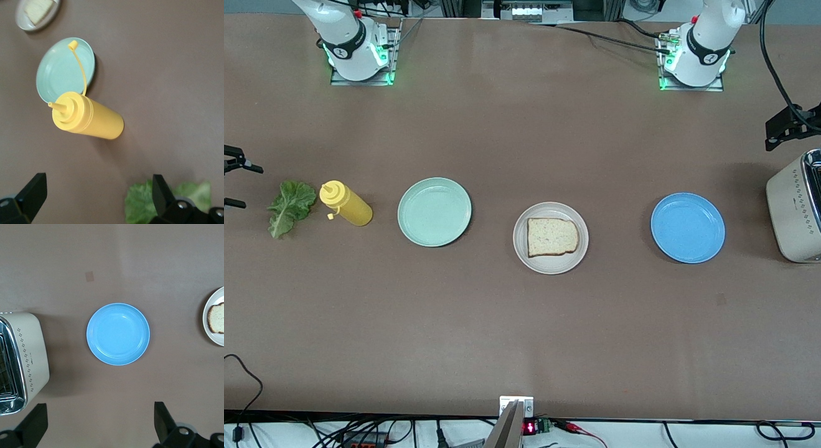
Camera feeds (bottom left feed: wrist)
- In the image from the wrist camera, what shift lines the gripper up on the toaster located at <30, 350>? A rough figure will do.
- left by 8 inches, then up by 0 inches
- In the left-right direction, how far is the blue plate located at <118, 333> from the fingers? A rough figure will do.
- right by 1 inch
- Along the approach direction, how far must the gripper still advance to reach the toaster located at <30, 350>? A rough figure will do.
- 12 inches
